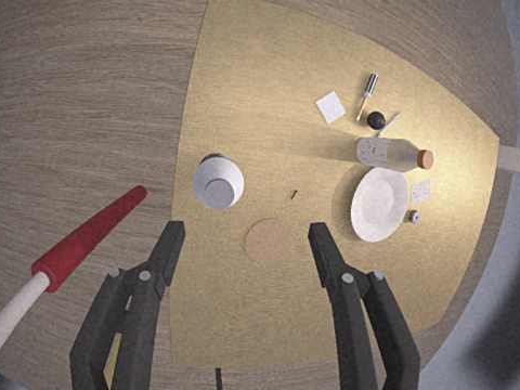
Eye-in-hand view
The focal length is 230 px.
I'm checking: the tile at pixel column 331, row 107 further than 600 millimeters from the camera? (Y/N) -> N
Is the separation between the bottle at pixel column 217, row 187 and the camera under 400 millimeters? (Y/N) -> Y
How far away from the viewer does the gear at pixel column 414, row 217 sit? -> About 505 millimeters
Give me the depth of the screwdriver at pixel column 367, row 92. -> About 402 millimeters
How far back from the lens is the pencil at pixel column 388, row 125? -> About 438 millimeters
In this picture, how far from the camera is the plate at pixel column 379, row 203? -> About 482 millimeters
